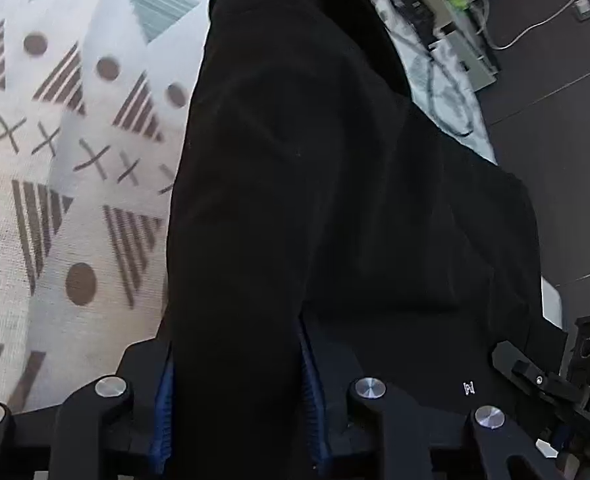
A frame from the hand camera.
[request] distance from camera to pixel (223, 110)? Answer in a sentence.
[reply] The camera is 4.6 inches from pixel (223, 110).
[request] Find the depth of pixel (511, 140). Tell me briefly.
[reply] Roughly 56.6 inches from the viewpoint.
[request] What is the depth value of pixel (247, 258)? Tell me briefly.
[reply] 4.1 inches or so.
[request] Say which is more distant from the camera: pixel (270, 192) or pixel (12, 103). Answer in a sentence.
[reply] My answer is pixel (12, 103).
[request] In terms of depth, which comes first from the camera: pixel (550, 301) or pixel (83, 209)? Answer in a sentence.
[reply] Pixel (83, 209) is nearer the lens.
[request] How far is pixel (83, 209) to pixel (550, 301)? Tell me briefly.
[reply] Around 26.9 inches.
